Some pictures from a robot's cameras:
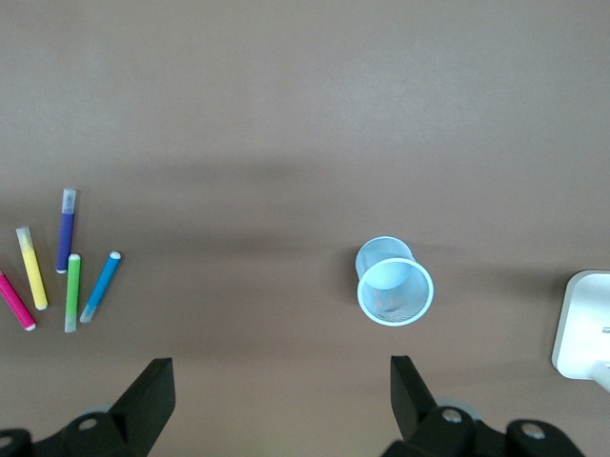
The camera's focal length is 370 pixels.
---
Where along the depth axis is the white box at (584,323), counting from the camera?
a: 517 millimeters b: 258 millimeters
a
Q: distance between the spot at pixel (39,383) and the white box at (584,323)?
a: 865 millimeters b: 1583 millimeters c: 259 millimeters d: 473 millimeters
a
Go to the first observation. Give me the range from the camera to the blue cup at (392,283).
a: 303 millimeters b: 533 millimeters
b
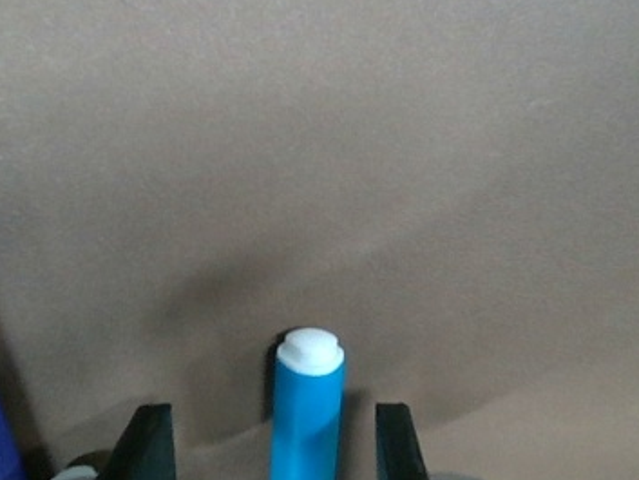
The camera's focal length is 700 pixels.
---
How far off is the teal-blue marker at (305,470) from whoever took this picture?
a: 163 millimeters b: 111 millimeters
a
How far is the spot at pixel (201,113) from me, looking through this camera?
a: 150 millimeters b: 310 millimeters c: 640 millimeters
a
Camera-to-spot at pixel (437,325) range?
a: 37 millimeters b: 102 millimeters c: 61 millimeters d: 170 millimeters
d
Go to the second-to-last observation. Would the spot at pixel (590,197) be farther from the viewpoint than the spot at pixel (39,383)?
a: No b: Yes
a
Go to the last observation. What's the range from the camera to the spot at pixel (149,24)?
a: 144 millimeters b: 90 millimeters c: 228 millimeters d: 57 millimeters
a
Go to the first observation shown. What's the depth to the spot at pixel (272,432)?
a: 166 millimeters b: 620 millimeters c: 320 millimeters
b
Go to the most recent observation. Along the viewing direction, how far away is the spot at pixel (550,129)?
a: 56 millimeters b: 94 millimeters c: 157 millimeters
c
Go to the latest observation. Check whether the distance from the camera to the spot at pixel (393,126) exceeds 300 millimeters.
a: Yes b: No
b
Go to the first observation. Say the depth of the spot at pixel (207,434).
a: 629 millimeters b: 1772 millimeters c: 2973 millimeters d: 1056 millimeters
a
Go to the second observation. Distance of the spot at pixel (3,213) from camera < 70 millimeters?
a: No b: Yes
a
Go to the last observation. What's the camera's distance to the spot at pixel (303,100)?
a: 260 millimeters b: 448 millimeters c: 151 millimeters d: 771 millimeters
c
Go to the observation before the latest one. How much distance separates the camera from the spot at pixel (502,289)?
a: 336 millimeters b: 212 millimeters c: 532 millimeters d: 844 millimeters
c
